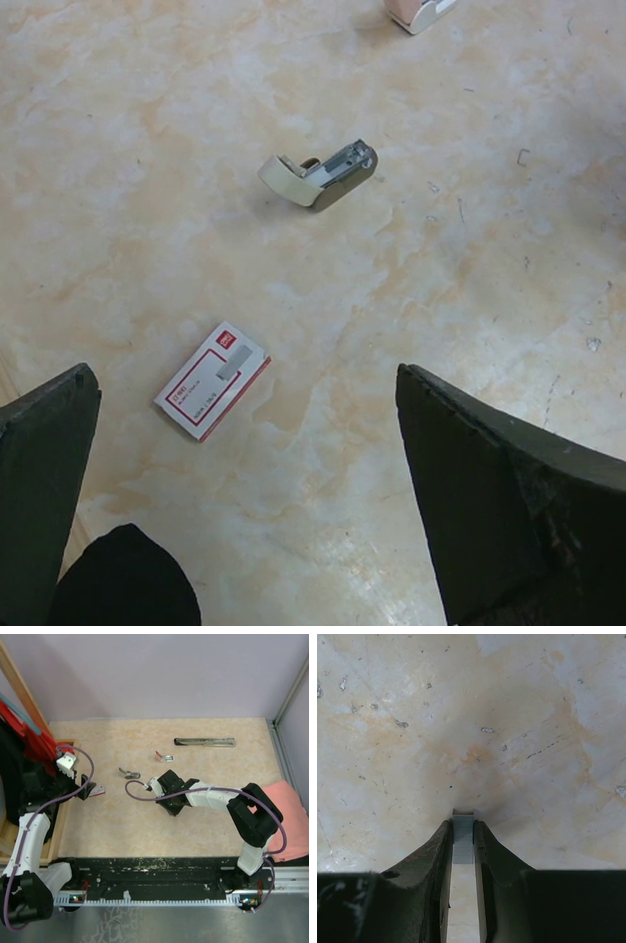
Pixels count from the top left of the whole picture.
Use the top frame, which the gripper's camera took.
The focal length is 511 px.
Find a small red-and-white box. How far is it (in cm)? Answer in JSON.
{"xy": [212, 381], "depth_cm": 31.6}
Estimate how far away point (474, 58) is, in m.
0.393
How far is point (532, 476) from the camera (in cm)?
7.7
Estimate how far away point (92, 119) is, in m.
0.395
